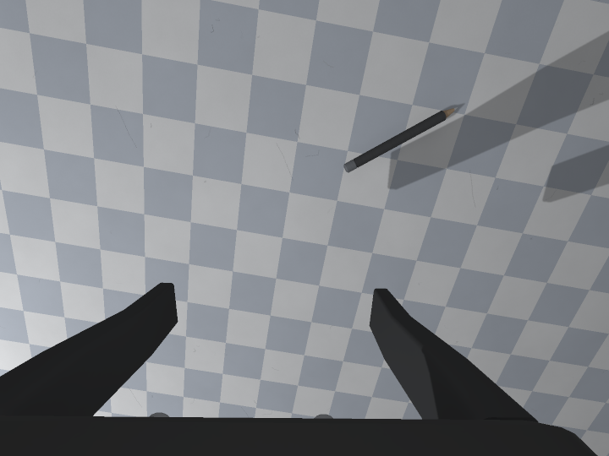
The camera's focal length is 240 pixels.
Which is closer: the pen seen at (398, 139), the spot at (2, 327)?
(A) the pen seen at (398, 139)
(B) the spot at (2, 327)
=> A
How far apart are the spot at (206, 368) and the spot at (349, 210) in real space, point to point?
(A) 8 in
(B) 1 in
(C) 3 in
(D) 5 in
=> A
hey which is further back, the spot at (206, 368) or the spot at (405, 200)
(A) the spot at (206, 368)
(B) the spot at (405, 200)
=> A
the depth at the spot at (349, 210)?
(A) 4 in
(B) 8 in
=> B
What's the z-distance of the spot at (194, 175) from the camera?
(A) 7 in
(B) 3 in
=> A
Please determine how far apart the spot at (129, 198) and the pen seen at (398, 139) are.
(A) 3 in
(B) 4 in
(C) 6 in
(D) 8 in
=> D
